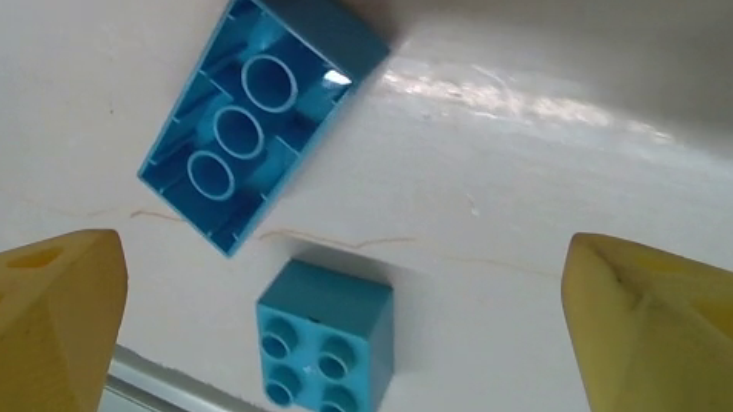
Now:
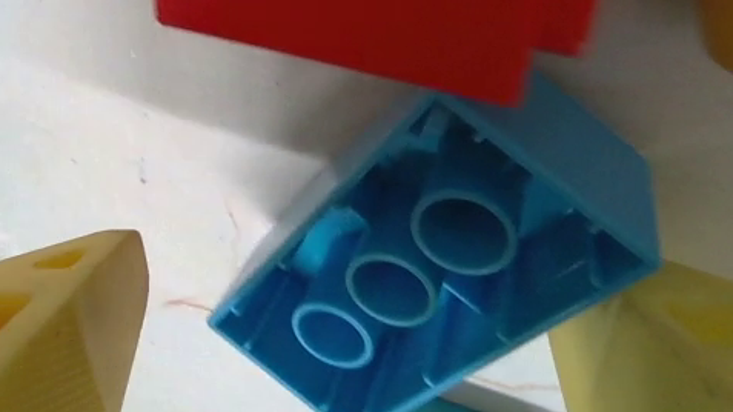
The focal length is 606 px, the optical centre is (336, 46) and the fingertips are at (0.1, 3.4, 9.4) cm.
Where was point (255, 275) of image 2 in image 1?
[162, 131]
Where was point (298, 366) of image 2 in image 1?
[193, 203]
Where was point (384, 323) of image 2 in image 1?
[238, 158]
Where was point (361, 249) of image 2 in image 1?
[219, 105]
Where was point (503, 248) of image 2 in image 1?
[290, 90]
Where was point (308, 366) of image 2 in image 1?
[198, 203]
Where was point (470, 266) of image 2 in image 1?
[276, 106]
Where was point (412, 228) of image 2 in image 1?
[243, 85]
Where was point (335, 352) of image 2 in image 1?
[213, 189]
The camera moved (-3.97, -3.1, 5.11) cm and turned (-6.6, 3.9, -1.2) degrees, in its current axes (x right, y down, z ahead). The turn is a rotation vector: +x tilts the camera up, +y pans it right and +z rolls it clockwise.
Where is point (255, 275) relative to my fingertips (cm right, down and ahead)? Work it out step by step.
Match in image 1: (162, 131)
Lens distortion: small
Without the rotation = (162, 131) rotated by (6.6, -3.9, 1.2) degrees = (117, 58)
Parallax in y = 58 − 275 = -217 px
Pixels from centre = 58 − 46 = 12 px
Depth = (focal length × move down − pixels from centre × move ahead) ÷ parallax = (606 × (-3.1) − 12 × 5.11) ÷ (-217) = (-1878.6 − 61.32) ÷ (-217) = -1939.92 ÷ (-217) = 8.9 cm
Right of the camera = (x − centre x) × depth ÷ focal length = (255 − 336) × 8.9 ÷ 606 = -1.2 cm
Down from the camera = (y − centre y) × depth ÷ focal length = (275 − 46) × 8.9 ÷ 606 = 3.4 cm
From the fingertips = (right, down, depth) − fingertips = (-1.2, 3.4, 8.9) − (0.1, 3.4, 9.4) = (-1.3, 0.0, -0.5) cm
Between the fingers? yes
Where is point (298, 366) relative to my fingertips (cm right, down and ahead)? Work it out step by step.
Match in image 1: (193, 203)
Lens distortion: small
Without the rotation = (193, 203) rotated by (6.6, -3.9, 1.2) degrees = (150, 129)
Parallax in y = 129 − 366 = -237 px
Pixels from centre = 129 − 46 = 83 px
Depth = (focal length × move down − pixels from centre × move ahead) ÷ parallax = (606 × (-3.1) − 83 × 5.11) ÷ (-237) = (-1878.6 − 424.13) ÷ (-237) = -2302.73 ÷ (-237) = 9.7 cm
Right of the camera = (x − centre x) × depth ÷ focal length = (298 − 336) × 9.7 ÷ 606 = -0.6 cm
Down from the camera = (y − centre y) × depth ÷ focal length = (366 − 46) × 9.7 ÷ 606 = 5.1 cm
From the fingertips = (right, down, depth) − fingertips = (-0.6, 5.1, 9.7) − (0.1, 3.4, 9.4) = (-0.7, 1.7, 0.3) cm
Between the fingers? maybe
